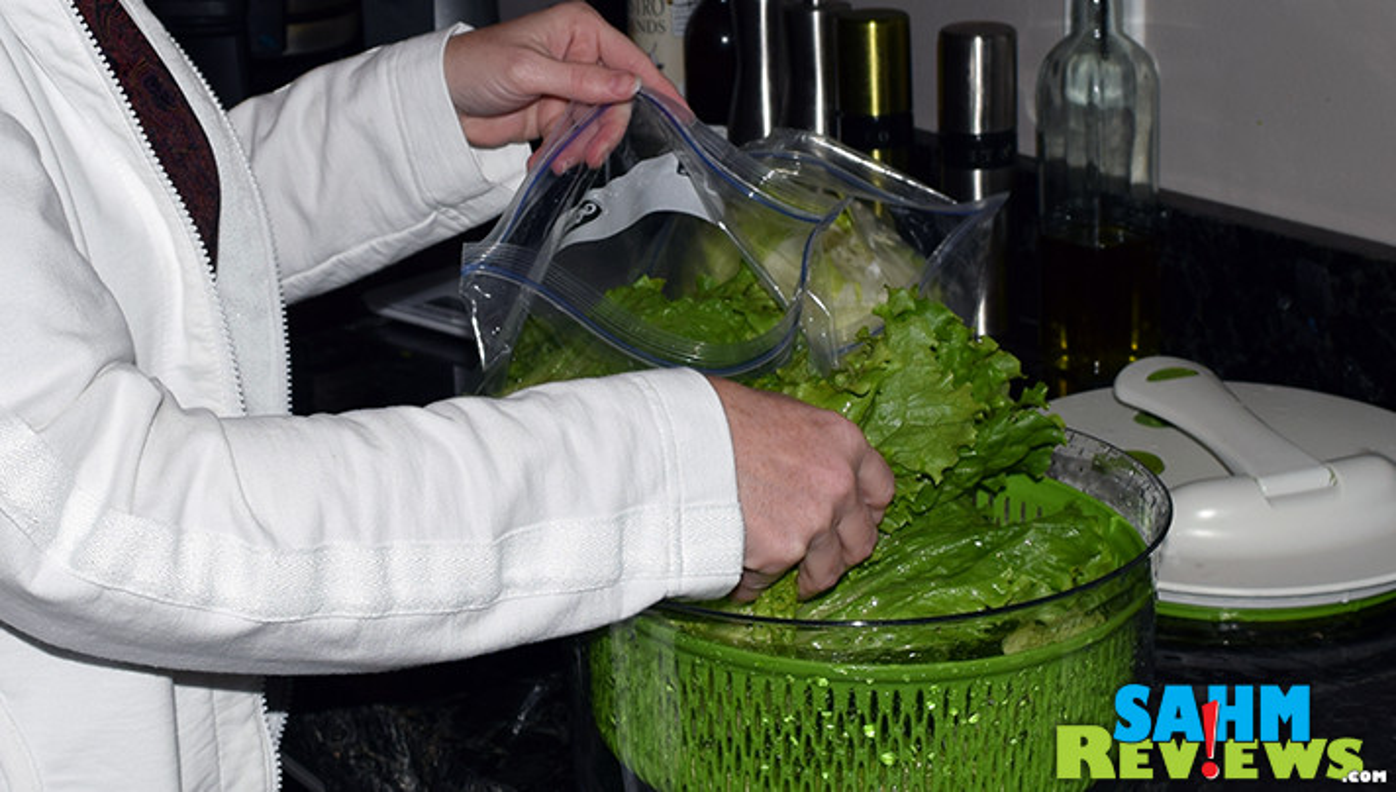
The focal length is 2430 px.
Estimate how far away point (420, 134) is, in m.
1.263
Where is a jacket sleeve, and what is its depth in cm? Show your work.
Pixel: (367, 163)
Edges: (265, 195), (528, 148)
Apparent size = √((528 - 265)² + (195 - 148)²) = 267 px
Actual size ≈ 14.1 cm
Depth = focal length × actual size / apparent size = 2430 × 14.1 / 267 = 128.3 cm
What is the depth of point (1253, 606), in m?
1.171
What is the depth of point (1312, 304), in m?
1.424
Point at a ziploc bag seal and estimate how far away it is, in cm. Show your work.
Pixel: (685, 242)
Edges: (465, 257), (991, 214)
Apparent size = √((991 - 465)² + (257 - 214)²) = 528 px
Actual size ≈ 24.4 cm
Depth = focal length × actual size / apparent size = 2430 × 24.4 / 528 = 112.3 cm
